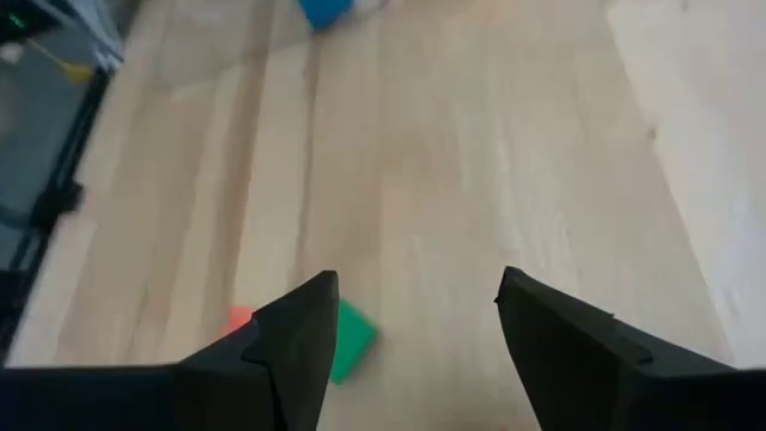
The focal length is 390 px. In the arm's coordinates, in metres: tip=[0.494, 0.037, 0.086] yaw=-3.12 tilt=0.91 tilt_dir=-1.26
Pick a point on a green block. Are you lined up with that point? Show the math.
Green block: pixel (357, 331)
Going straight down, the gripper lands at: (473, 340)
Error right in the image ≈ -0.049 m
Error up in the image ≈ 0.004 m
Image right, in the arm's axes = (cos(yaw), sin(yaw)) = (cos(-3.12), sin(-3.12)) = (-1.000, -0.022)
Image up, in the arm's axes = (-sin(yaw), cos(yaw)) = (0.022, -1.000)
Move = error right * image right + error up * image up = -0.049 * (-1.000, -0.022) + 0.004 * (0.022, -1.000) = (0.049, -0.003) m
New position = tip + move = (0.494, 0.037) + (0.049, -0.003) = (0.543, 0.034) m
Length of the move = sqrt(0.049^2 + (-0.003)^2) = 0.049 m
Lined up (within 0.02 m)? 0.049 >= 0.02, so no
